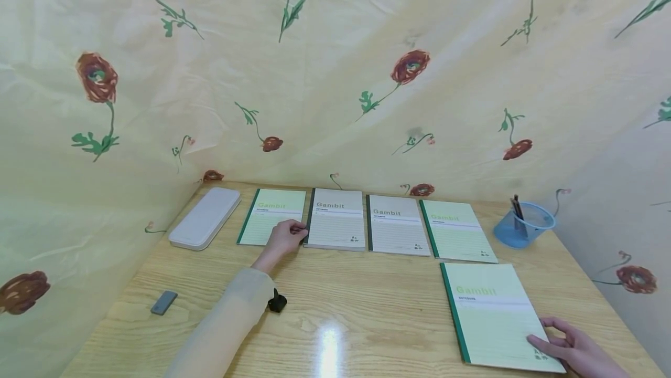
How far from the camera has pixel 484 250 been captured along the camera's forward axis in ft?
1.951

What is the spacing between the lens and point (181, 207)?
2.182 feet

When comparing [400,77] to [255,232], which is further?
[255,232]

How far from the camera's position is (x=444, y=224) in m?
0.656

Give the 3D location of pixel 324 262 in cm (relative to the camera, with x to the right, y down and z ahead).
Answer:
(-0.7, 18.6, 56.8)

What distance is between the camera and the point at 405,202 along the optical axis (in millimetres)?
725

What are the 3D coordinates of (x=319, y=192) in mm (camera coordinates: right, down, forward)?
(-23, 10, 724)

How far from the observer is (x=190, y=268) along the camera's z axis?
1.794ft

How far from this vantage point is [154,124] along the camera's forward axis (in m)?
0.480

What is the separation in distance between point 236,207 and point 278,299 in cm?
31.0

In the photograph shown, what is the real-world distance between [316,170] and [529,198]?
0.617 metres

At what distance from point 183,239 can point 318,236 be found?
321 millimetres

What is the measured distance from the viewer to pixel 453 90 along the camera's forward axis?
19.73 inches

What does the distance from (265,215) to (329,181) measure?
215mm

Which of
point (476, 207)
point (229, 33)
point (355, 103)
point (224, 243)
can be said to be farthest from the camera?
point (476, 207)

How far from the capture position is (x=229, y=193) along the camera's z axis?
69.8 cm

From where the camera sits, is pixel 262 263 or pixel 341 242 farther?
pixel 341 242

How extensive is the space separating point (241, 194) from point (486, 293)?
65.5 cm

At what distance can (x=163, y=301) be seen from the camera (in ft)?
1.570

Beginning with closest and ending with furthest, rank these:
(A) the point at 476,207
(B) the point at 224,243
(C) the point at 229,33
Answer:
(C) the point at 229,33 → (B) the point at 224,243 → (A) the point at 476,207

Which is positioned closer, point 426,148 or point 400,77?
point 400,77

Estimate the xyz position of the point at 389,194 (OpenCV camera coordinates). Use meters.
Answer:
(0.187, 0.017, 0.745)

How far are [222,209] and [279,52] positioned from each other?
17.12 inches
